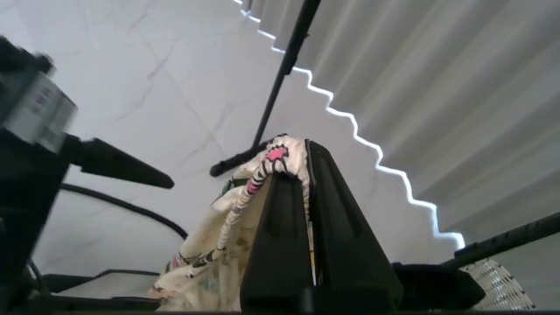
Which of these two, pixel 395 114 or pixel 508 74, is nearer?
pixel 508 74

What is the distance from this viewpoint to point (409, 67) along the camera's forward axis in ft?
3.914

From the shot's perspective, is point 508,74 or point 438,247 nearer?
point 508,74

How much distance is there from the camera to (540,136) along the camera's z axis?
937 mm

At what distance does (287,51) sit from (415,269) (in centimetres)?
66.5

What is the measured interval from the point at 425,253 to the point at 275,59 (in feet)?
4.187

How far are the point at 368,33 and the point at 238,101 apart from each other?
689 mm

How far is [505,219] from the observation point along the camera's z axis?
1.091 metres

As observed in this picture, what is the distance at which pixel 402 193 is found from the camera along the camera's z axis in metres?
1.370

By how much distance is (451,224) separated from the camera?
1244 millimetres

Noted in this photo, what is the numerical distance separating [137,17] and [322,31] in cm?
100.5

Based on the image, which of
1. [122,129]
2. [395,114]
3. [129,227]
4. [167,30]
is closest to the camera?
[129,227]

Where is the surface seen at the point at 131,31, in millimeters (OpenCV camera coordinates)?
(-754, -654, 1460)

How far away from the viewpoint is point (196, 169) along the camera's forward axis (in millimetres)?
1132

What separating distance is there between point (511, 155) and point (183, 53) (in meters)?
1.532

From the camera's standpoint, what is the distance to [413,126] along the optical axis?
126.3cm

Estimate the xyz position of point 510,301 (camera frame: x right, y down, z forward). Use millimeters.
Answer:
(602, 371, 710)

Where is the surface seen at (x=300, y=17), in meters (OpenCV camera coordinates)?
(0.064, -0.367, 0.739)

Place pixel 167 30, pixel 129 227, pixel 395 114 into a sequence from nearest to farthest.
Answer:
pixel 129 227 < pixel 395 114 < pixel 167 30

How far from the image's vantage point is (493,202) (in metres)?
1.093

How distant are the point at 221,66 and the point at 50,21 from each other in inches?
32.48

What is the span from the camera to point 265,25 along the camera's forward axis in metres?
1.724
